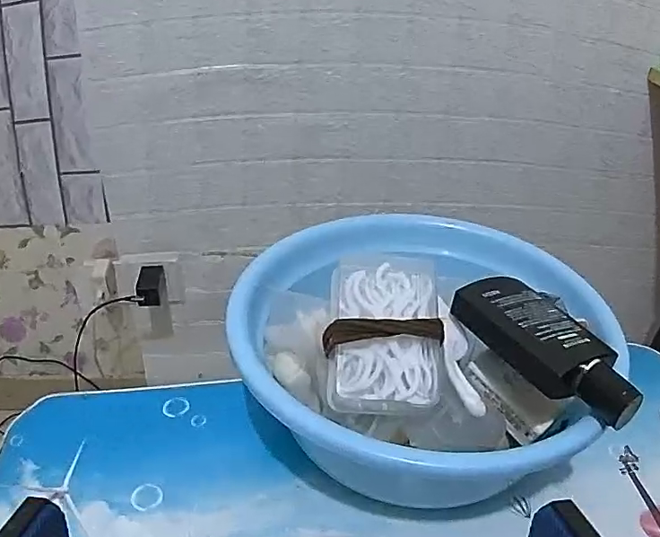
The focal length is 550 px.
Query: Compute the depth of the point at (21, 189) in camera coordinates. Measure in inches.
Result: 31.5 in.
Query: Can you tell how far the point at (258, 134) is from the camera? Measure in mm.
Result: 803 mm.
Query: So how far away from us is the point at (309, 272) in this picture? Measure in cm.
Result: 41.0 cm.
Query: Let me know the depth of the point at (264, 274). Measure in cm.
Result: 37.4 cm.
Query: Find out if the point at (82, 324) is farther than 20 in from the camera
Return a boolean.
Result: True
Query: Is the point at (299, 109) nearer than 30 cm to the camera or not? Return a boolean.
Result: False
